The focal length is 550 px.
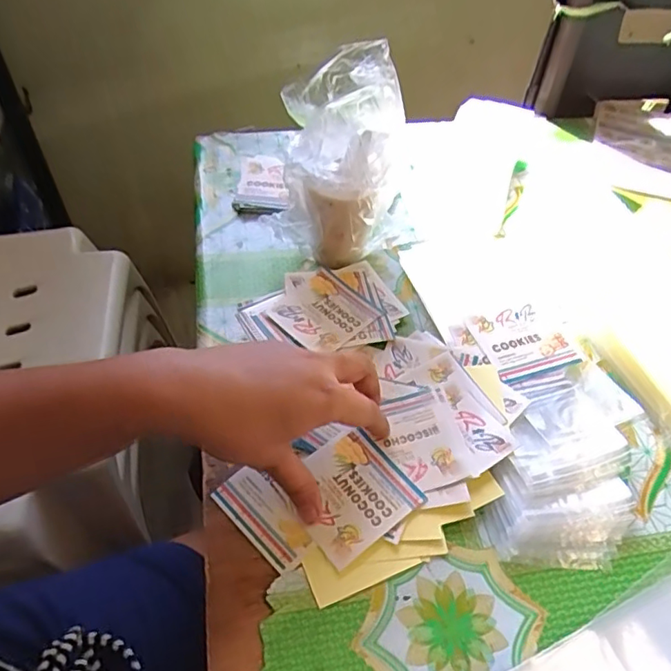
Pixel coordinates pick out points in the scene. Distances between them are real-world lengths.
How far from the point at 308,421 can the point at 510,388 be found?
0.556 ft

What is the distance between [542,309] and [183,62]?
0.72 meters

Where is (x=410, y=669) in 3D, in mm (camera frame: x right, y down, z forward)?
(41, 181, 298)

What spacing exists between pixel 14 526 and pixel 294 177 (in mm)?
339

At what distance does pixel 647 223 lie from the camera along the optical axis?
509 mm

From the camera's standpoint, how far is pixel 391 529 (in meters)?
0.34

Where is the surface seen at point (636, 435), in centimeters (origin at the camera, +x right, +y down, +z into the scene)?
(21.6, 7.2, 39.5)

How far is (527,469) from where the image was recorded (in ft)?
1.17

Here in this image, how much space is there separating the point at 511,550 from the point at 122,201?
1119mm

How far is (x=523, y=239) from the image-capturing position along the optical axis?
519 mm

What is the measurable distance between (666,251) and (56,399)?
0.51 m

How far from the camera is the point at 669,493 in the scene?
0.37m

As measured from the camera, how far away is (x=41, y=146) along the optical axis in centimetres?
101.1

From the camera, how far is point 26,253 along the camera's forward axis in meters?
0.60

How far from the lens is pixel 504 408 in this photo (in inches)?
15.21

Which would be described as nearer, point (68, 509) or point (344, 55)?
point (344, 55)

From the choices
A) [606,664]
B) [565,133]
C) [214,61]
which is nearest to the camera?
[606,664]

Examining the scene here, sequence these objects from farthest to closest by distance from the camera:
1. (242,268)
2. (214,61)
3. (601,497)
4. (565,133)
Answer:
(214,61) → (565,133) → (242,268) → (601,497)

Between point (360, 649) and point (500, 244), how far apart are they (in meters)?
0.36

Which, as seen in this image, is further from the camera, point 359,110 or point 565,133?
point 565,133

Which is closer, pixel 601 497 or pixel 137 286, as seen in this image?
pixel 601 497

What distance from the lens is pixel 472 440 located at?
0.37 metres

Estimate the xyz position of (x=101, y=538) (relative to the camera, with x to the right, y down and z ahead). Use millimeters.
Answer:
(-223, 194, 524)
